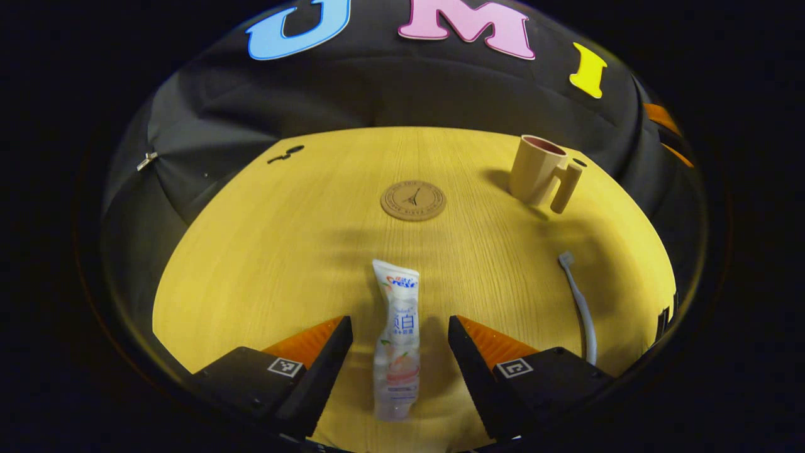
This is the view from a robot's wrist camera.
To set a sponge in the opposite half of the image from the cup, should the robot put it in the left or right half?
=> Left
Would someone who claims the cup lies right of the image centre be mistaken?
=> No
